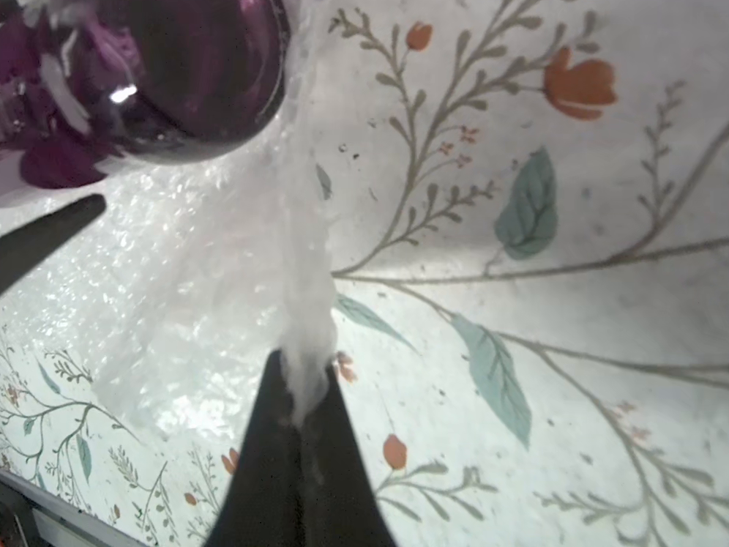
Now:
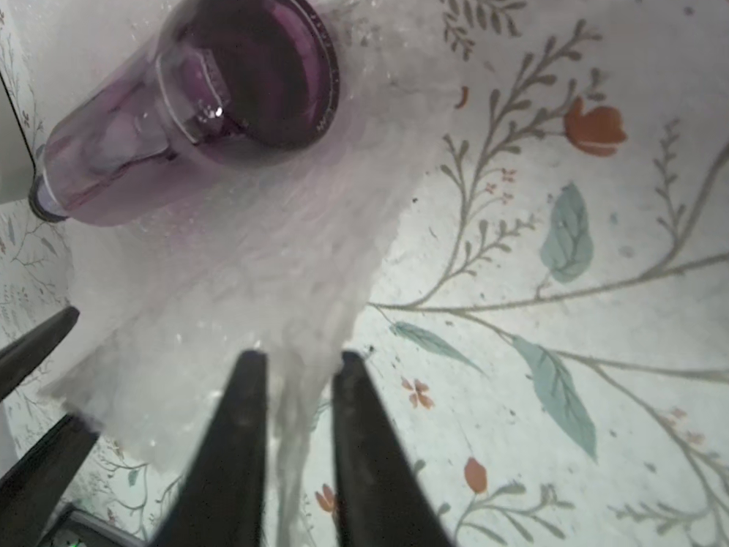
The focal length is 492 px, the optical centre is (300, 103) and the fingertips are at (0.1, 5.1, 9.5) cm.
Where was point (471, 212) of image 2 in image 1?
[420, 174]
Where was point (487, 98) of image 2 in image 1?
[453, 40]
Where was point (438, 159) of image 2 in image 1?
[388, 111]
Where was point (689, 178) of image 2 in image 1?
[684, 152]
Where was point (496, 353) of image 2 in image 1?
[431, 330]
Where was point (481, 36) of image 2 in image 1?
out of view
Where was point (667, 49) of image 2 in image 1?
out of view
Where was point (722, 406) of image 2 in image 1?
[676, 403]
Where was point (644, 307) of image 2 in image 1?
[607, 293]
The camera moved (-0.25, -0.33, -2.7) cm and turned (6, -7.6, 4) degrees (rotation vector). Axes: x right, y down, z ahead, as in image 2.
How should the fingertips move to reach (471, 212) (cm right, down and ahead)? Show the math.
Match in image 1: (420, 174)
Lens distortion: small
Corrected for the turn = (420, 174) rotated by (-6, 7.6, -4) degrees = (502, 220)
Parallax in x = 502 - 471 = 31 px
Pixels from centre = 502 - 300 = 202 px
Depth = (focal length × move right - pixels from centre × move ahead) / parallax = (492 × (-0.25) - 202 × (-2.7)) / 31 = (-123 - (-545.4)) / 31 = 422.4 / 31 = 13.6 cm
Right of the camera ≈ 4.7 cm
Down from the camera ≈ 2.8 cm
From the fingertips = (right, down, depth) - fingertips = (4.7, 2.8, 13.6) - (0.1, 5.1, 9.5) = (4.6, -2.3, 4.1) cm
Between the fingers? no
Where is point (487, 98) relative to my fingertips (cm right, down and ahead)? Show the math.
Match in image 1: (453, 40)
Lens distortion: small
Corrected for the turn = (453, 40) rotated by (-6, 7.6, -4) degrees = (523, 77)
Parallax in x = 523 - 487 = 36 px
Pixels from centre = 523 - 300 = 223 px
Depth = (focal length × move right - pixels from centre × move ahead) / parallax = (492 × (-0.25) - 223 × (-2.7)) / 36 = (-123 - (-602.1)) / 36 = 479.1 / 36 = 13.3 cm
Right of the camera = (x - centre x) × depth / focal length = (487 - 300) × 13.3 / 492 = 5.1 cm
Down from the camera = (y - centre y) × depth / focal length = (98 - 103) × 13.3 / 492 = -0.1 cm
From the fingertips = (right, down, depth) - fingertips = (5.1, -0.1, 13.3) - (0.1, 5.1, 9.5) = (5.0, -5.2, 3.8) cm
Between the fingers? no
